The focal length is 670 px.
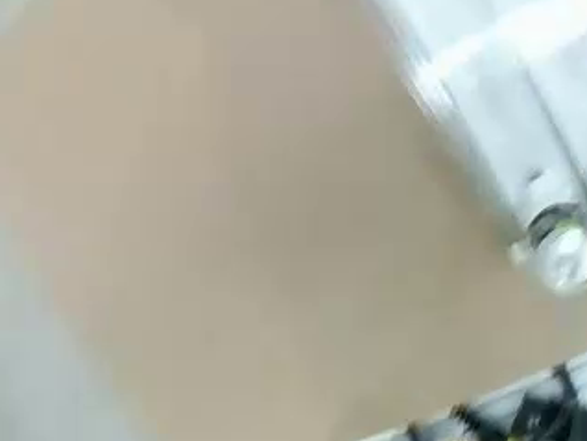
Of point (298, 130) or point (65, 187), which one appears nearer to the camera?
point (298, 130)

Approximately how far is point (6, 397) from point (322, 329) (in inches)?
70.10

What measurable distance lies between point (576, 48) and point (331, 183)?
254mm

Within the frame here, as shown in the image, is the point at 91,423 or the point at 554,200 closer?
the point at 554,200

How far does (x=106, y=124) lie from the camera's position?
66.3cm

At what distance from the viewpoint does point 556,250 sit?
18.20 inches

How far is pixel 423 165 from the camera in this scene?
0.596m

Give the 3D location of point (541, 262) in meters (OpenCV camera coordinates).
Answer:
(0.183, 0.030, 0.470)

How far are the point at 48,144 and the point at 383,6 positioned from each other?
1.234 ft

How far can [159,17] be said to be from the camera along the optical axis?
615 mm

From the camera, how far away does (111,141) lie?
2.189ft

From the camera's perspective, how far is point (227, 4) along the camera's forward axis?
0.594m

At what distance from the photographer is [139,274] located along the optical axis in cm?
70.9

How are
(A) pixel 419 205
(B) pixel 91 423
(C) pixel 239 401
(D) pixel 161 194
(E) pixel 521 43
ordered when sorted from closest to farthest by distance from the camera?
(E) pixel 521 43 → (A) pixel 419 205 → (D) pixel 161 194 → (C) pixel 239 401 → (B) pixel 91 423

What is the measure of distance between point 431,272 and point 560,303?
0.426 ft

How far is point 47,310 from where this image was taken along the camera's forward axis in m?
1.896

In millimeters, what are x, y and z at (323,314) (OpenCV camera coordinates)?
(30, 95, 669)
